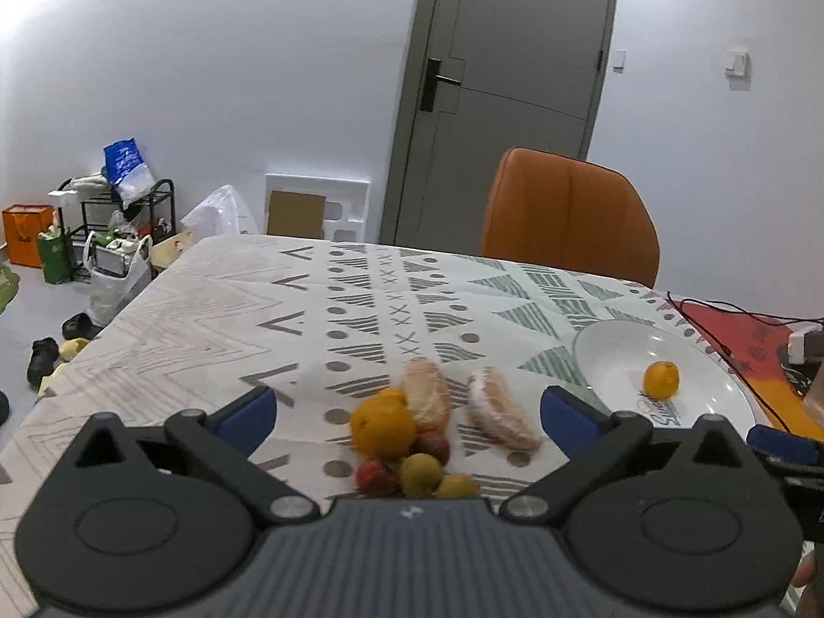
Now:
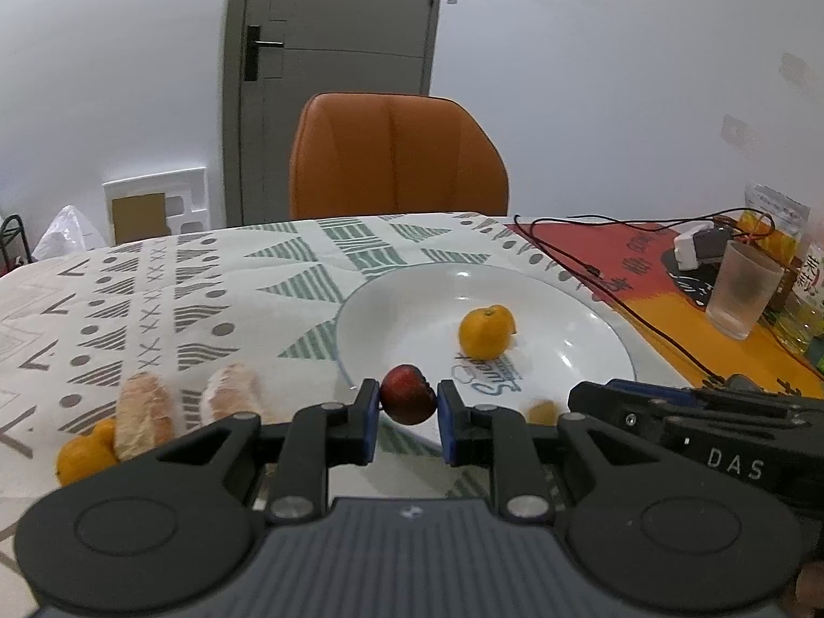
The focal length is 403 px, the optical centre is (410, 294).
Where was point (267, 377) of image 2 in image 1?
[511, 382]
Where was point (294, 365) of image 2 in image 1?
[531, 376]
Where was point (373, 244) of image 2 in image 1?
[569, 294]
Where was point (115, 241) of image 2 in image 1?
[266, 230]
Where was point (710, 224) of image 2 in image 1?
[819, 326]
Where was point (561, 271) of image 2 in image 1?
[707, 346]
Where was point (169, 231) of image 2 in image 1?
[323, 233]
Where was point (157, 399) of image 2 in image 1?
[439, 380]
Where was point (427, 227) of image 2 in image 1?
[606, 289]
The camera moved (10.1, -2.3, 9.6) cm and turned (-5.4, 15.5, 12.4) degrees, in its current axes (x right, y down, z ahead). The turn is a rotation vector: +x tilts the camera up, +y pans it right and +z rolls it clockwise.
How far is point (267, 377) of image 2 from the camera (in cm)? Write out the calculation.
Match in image 1: (511, 382)
Lens distortion: too large to triangulate
Depth by eye ≈ 25.2 cm
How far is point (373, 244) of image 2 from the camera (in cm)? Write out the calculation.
Match in image 1: (569, 294)
Lens distortion: too large to triangulate
Depth by eye ≈ 44.3 cm
